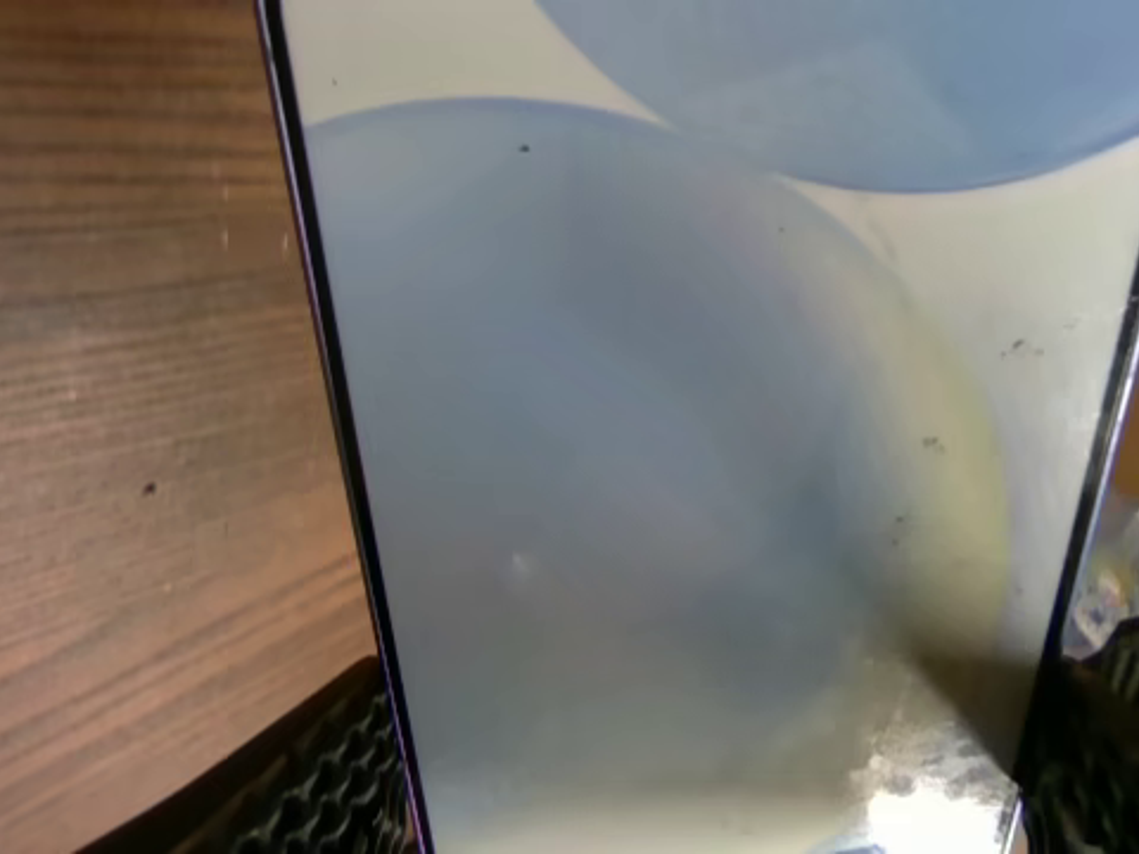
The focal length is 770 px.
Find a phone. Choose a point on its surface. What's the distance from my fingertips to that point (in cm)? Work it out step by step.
Where the fingertips would meet: pixel (678, 701), depth ≈ 9.5 cm
Phone: pixel (734, 245), depth ≈ 6.7 cm
Ahead = object depth − fingertip depth = 6.7 − 9.5 = -2.8 cm
Right of the fingertips ≈ 0.5 cm
Down from the fingertips ≈ -5.0 cm
Total distance = √(ahead² + right² + down²) = √((-2.8)² + 0.5² + (-5.0)²) = 5.8 cm
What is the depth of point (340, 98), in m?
0.062
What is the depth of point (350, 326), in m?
0.070
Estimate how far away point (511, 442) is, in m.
0.074
